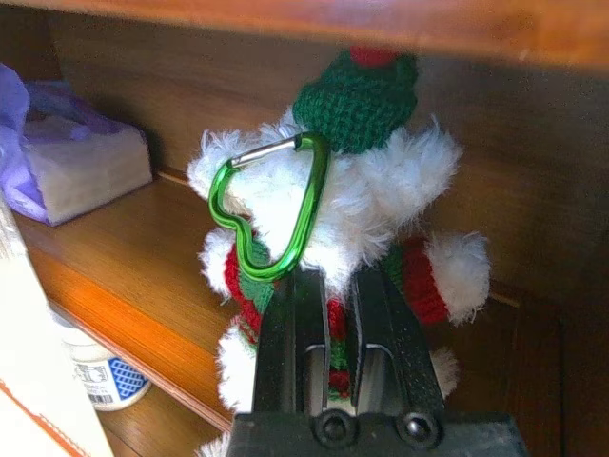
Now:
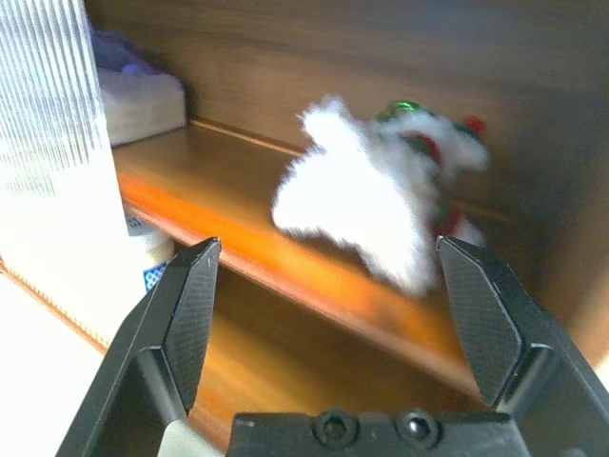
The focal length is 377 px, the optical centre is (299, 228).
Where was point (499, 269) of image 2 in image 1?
on the gripper
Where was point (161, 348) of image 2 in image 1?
on the gripper
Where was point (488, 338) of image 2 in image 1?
on the gripper
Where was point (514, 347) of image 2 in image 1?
on the gripper
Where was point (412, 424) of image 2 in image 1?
on the gripper
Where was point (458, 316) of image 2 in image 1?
on the gripper
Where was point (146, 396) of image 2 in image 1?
on the gripper
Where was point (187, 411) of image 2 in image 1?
on the gripper
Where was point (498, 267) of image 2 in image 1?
on the gripper
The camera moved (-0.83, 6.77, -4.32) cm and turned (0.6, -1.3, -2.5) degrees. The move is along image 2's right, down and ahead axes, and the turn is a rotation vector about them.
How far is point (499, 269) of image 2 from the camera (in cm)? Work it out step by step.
In image 1: it moves with the camera, so can't triangulate
Depth ≈ 8.6 cm
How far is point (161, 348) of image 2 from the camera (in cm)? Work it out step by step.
In image 1: it moves with the camera, so can't triangulate
Depth ≈ 6.8 cm
